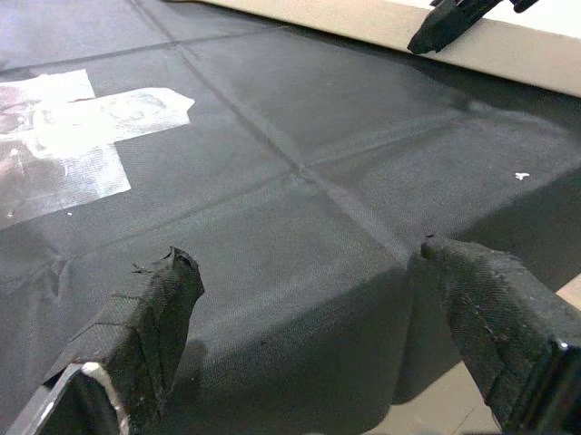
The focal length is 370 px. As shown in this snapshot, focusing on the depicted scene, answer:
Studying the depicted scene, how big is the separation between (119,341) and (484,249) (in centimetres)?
7.9

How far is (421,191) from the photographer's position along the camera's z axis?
19.7cm

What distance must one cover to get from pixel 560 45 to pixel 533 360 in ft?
0.91

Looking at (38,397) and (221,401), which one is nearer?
(38,397)

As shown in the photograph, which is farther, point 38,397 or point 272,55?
point 272,55

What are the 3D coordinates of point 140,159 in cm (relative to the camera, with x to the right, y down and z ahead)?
(-8.8, -3.2, 20.7)

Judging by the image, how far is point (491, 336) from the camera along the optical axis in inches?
2.90

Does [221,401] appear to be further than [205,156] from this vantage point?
No

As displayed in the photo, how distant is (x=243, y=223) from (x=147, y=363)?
0.11m

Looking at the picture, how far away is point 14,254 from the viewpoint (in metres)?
0.16

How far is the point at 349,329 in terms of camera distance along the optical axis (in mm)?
160

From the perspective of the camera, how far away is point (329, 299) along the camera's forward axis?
0.15 m

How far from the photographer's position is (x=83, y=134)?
0.720 feet

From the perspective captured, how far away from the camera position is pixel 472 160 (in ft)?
0.72

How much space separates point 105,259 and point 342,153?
0.14 metres

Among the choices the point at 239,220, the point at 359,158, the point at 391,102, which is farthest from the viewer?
the point at 391,102

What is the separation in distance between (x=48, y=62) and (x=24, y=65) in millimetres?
15

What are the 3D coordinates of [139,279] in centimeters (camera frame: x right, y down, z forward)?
(-3.4, 1.4, 7.9)

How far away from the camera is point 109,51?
29.9 centimetres

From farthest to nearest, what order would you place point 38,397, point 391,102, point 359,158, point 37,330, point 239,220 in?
point 391,102 > point 359,158 > point 239,220 > point 37,330 > point 38,397

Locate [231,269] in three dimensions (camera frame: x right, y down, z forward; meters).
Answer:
(-0.027, 0.023, 0.157)

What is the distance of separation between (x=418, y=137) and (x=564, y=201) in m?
0.09

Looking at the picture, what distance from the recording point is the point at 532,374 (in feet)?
0.20
